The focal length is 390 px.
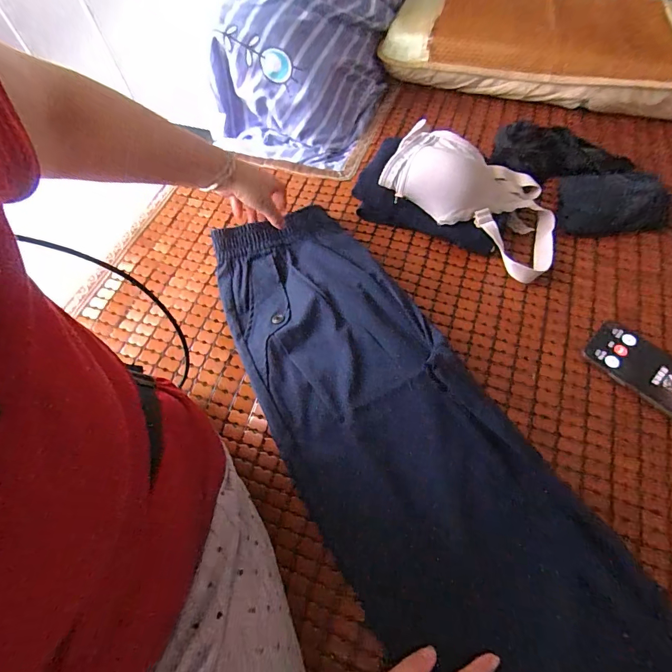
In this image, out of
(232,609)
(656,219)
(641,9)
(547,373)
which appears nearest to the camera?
(232,609)

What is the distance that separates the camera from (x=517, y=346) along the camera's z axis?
1.677 feet

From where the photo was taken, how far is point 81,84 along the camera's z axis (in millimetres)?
328

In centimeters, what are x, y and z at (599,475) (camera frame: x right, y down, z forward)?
(29.6, 15.6, 42.5)

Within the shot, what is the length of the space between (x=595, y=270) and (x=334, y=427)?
17.78 inches

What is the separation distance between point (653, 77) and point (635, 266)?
0.404 m

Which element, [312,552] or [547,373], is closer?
[312,552]

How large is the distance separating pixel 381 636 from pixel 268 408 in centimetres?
26.1

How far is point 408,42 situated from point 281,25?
10.69 inches

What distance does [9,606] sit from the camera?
18.5 centimetres

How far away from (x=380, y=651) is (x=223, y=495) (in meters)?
0.212

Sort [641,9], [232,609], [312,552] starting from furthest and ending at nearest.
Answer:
[641,9], [312,552], [232,609]

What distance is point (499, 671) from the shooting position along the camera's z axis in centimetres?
34.0

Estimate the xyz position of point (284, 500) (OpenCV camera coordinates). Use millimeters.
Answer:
(-59, 191, 448)

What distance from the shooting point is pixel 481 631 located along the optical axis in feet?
1.166

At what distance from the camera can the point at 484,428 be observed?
43.1 cm

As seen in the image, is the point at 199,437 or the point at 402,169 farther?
the point at 402,169

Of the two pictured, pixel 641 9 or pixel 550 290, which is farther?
pixel 641 9

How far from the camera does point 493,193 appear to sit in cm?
59.0

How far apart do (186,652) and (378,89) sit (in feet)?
3.012

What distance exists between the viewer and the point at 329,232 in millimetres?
595

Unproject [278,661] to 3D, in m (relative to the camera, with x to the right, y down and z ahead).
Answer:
(-0.047, 0.268, 0.315)

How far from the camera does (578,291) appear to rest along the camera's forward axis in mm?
553
